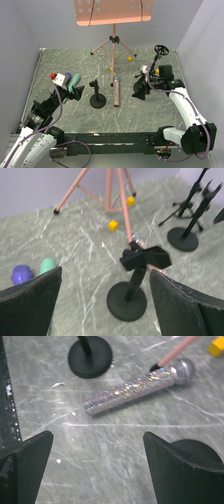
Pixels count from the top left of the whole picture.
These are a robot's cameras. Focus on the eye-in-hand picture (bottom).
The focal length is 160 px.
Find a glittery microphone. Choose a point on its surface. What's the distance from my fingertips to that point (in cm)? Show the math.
Where the fingertips would meet: at (96, 435), depth ~ 14.9 cm
Glittery microphone: at (138, 388), depth ~ 31.4 cm
Forward = object depth - fingertip depth = 31.4 - 14.9 = 16.5 cm
Right of the fingertips ~ 7.7 cm
Down from the fingertips ~ -7.1 cm
Distance = sqrt(forward**2 + right**2 + down**2) = sqrt(16.5**2 + 7.7**2 + (-7.1)**2) = 19.5 cm
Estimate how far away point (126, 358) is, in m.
0.374
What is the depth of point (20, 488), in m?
0.097
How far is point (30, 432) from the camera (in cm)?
36.5
